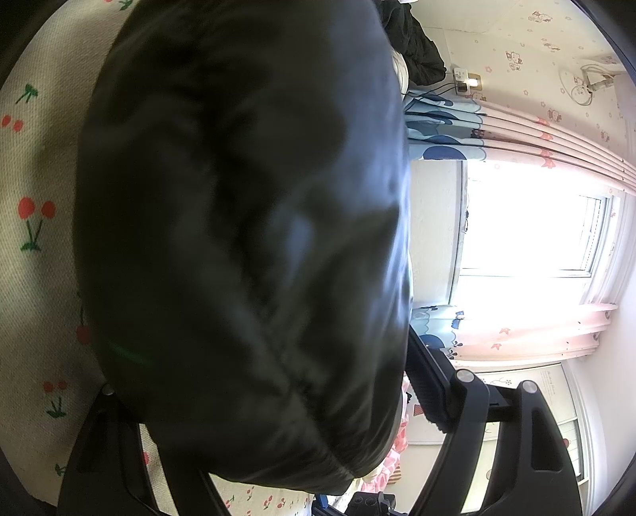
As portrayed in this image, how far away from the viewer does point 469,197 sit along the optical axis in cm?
117.8

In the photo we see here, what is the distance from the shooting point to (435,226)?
4.011ft

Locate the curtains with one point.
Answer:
[557, 159]

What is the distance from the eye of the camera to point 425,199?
115.5 cm

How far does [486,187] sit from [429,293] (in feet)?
2.500

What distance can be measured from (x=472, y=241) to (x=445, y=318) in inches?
20.06

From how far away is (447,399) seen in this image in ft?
0.223

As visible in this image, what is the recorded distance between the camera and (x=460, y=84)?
0.747 meters

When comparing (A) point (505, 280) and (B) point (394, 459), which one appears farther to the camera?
(A) point (505, 280)

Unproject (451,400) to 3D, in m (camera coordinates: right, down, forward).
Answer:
(0.047, 0.048, 0.068)

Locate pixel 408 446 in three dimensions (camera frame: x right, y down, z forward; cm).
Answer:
(68.4, 137.7, 137.8)

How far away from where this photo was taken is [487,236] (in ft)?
4.116

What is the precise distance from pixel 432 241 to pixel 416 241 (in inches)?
3.77

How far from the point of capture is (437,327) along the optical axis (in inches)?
55.36

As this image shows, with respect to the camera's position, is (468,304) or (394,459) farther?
(468,304)

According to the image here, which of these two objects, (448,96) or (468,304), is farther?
(468,304)

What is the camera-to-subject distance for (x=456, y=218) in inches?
45.85

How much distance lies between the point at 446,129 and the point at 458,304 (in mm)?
1110
